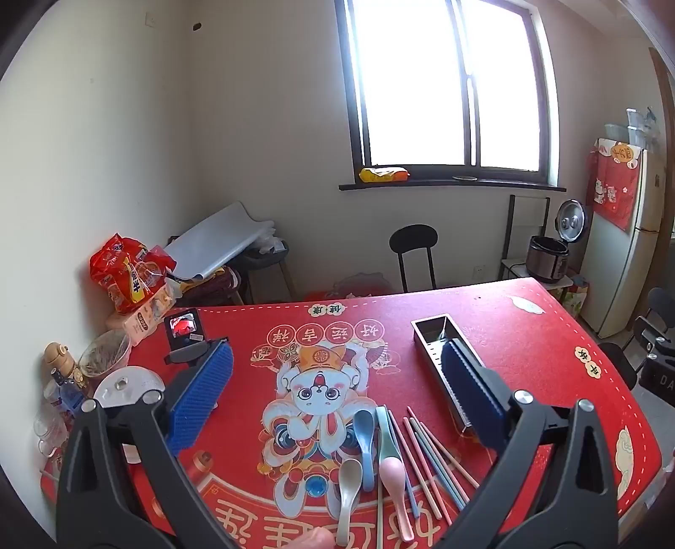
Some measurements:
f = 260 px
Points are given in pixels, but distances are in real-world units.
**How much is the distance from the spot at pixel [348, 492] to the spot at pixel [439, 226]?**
1.38m

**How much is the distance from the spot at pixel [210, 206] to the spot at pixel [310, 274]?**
0.72m

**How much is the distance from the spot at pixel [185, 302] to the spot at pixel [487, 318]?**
1.00m

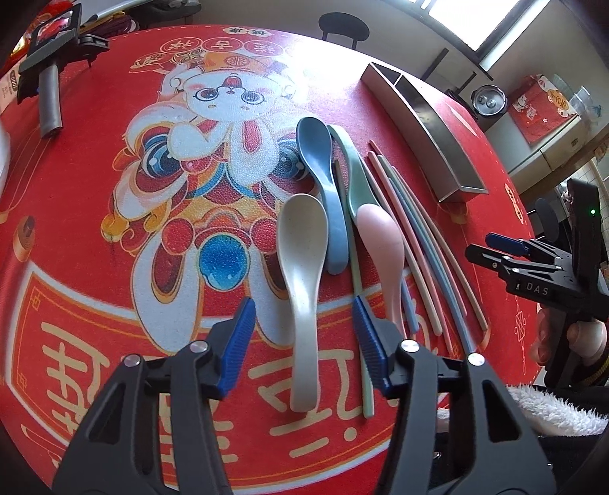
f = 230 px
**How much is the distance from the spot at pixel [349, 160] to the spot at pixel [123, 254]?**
0.20m

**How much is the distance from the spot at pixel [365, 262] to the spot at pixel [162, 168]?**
0.19m

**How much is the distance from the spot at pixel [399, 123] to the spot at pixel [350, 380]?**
0.33m

